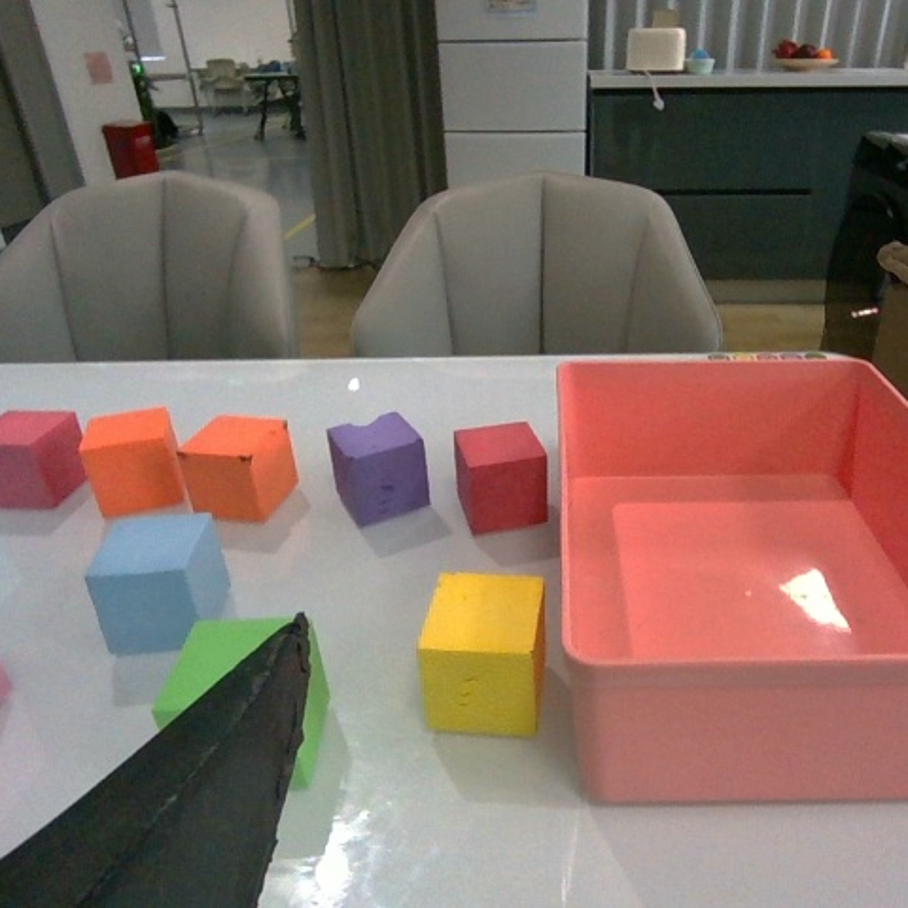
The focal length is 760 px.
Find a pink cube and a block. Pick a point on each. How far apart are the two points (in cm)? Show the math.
Pink cube: at (23, 458), depth ~ 58.8 cm
Block: at (481, 651), depth ~ 37.8 cm
Gap in the image plane ~ 38.8 cm
Depth gap = 58.8 - 37.8 = 21.0 cm
Straight-line distance = sqrt(gap in the image plane**2 + depth gap**2) = sqrt(38.8**2 + 21.0**2) = 44.1 cm
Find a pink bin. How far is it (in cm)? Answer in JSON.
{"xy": [776, 530], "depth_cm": 56.6}
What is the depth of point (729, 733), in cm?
33.6
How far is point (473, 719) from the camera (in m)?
0.403
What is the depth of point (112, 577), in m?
0.434
